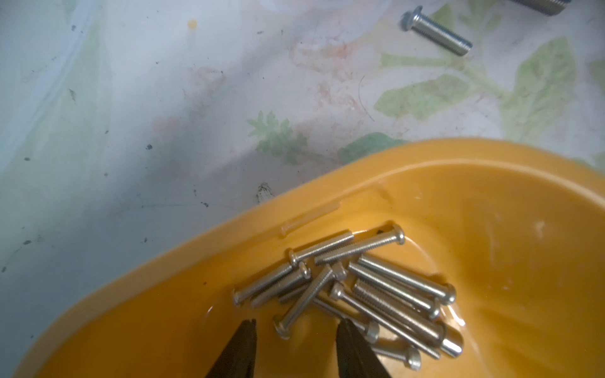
**Question:** Does the camera see point column 175, row 30 from a shorter distance than the screws at column 339, row 290?
**Answer:** No.

**Question:** Distance of point column 261, row 344 from camera < 6 cm?
**Answer:** No.

**Question:** please estimate depth for point column 296, row 311
(Unit: centimeters)
**Answer:** 9.9

**Question:** Quick check: how far is point column 175, row 30 from the screws at column 339, row 290, in centimeters?
**Answer:** 16.2

**Question:** How far is point column 451, row 337 from me, looking through this camera, in centimeters?
**Answer:** 9.3

**Question:** Where along the depth axis is point column 395, row 134, counting from the camera, in centimeters?
**Answer:** 10.8

**Question:** What distance separates point column 252, row 123 from the camera, in centimeters?
**Answer:** 11.5

